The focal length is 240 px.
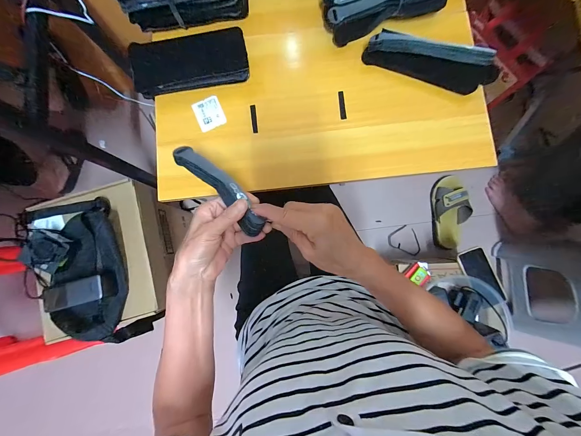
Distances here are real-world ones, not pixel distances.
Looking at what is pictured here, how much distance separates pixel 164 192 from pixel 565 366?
1179 mm

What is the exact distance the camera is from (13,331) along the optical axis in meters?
0.94

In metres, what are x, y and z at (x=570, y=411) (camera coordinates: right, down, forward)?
(0.219, 0.151, 0.191)

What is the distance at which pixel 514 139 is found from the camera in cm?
79.7

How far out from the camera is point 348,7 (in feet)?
1.37

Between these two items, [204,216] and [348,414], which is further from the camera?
[204,216]

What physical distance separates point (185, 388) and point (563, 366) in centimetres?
105.7

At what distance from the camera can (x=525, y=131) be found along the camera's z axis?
763 mm

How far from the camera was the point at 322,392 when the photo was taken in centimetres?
21.2

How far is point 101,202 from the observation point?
1.865 feet

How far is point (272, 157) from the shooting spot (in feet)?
1.45

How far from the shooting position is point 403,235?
902 mm

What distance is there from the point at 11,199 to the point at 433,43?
1202mm

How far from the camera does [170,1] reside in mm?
413

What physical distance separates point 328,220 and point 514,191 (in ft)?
3.01

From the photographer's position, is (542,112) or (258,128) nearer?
(258,128)

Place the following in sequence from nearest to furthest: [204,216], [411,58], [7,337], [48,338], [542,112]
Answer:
[204,216] < [411,58] < [48,338] < [542,112] < [7,337]

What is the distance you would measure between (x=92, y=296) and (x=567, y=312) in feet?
3.92

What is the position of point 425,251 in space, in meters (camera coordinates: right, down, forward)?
(0.487, 0.123, 0.884)

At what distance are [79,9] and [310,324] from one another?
89.0cm

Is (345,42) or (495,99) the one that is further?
(495,99)

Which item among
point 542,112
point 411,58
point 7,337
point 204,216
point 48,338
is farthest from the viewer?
point 7,337

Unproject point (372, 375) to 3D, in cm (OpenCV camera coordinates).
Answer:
(7.4, 14.2, 22.1)
